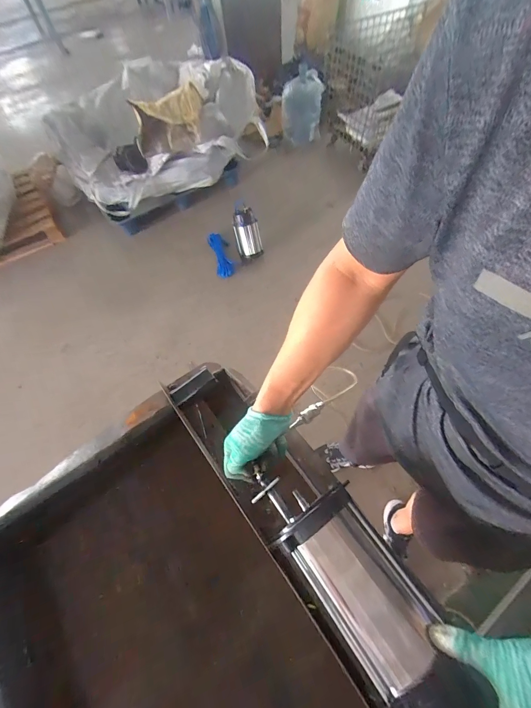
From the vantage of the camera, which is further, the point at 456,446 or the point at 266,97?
the point at 266,97

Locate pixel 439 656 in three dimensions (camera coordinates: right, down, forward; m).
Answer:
(0.183, 0.318, 0.321)

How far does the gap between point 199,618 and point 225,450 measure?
468mm

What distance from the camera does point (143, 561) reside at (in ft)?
2.230

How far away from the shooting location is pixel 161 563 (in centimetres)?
69.3

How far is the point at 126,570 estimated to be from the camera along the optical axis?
663 mm

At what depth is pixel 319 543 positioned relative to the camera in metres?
0.385

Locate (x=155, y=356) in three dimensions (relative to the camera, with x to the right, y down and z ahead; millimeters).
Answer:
(-553, 13, 1528)

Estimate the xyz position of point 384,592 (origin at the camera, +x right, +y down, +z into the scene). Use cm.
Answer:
(14.1, 28.2, 36.1)

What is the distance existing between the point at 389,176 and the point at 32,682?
93.3cm

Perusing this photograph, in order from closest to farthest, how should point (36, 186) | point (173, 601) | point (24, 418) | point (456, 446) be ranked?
point (456, 446)
point (173, 601)
point (24, 418)
point (36, 186)

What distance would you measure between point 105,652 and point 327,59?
9.770 feet

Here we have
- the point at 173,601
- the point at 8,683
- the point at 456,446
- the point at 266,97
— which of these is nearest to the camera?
the point at 456,446

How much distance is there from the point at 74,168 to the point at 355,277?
2191 millimetres

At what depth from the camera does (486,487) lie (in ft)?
1.151

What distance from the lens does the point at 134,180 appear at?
1738mm

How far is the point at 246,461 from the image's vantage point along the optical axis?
17.65 inches

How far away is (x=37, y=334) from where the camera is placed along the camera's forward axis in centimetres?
164.0

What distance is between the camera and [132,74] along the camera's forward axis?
1.783 metres

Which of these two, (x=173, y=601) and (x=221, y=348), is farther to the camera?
(x=221, y=348)

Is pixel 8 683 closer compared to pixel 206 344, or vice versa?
pixel 8 683

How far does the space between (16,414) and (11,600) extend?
119.3cm

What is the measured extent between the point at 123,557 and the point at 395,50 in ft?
9.557
